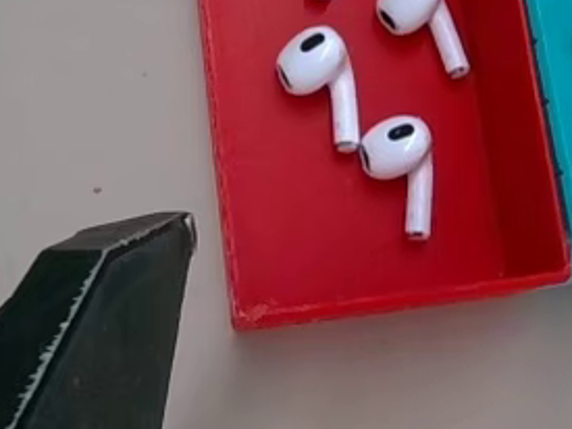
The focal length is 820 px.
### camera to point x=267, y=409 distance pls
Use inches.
Approximately 7.6 inches.

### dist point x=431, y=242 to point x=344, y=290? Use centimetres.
Estimated: 2.6 centimetres.

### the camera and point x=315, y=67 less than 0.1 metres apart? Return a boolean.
false

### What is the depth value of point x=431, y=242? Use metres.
0.204 metres from the camera.

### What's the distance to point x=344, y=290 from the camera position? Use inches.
Roughly 7.8 inches from the viewpoint.

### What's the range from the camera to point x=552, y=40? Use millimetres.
About 224 millimetres from the camera.

